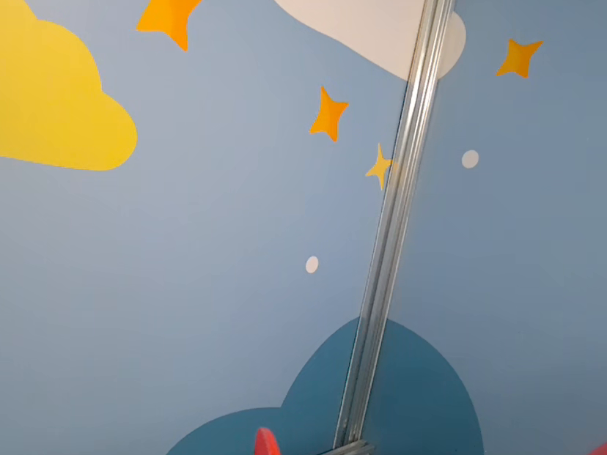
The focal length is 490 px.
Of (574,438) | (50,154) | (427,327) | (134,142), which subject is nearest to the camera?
(50,154)

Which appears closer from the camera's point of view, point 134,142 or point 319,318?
point 134,142

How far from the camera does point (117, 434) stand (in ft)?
1.807

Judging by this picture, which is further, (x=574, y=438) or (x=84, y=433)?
(x=574, y=438)

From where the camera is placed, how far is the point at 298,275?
2.360 feet

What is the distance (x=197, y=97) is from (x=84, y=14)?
0.126 m

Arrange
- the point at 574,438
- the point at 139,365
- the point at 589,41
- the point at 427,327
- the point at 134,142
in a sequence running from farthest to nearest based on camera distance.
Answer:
the point at 427,327
the point at 589,41
the point at 574,438
the point at 139,365
the point at 134,142

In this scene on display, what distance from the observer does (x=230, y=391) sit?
666mm

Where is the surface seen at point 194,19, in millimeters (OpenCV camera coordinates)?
(-111, -187, 540)

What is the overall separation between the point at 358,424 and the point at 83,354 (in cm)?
53.4

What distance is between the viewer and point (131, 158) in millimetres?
514

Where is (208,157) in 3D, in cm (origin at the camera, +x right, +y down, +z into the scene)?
(-10.8, -6.6, 57.7)

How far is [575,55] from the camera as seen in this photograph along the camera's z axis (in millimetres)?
687

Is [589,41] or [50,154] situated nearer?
[50,154]

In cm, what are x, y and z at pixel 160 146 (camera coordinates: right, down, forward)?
(-15.0, -7.2, 53.5)

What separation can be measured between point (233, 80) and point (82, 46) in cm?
16.5

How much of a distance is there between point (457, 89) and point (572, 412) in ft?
1.519

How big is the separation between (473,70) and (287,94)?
303 millimetres

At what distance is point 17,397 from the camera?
0.464 m

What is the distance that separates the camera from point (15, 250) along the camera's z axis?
0.448 meters

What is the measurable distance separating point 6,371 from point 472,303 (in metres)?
0.617

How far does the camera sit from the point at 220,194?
598 mm

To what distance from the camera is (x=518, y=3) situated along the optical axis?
2.434 ft
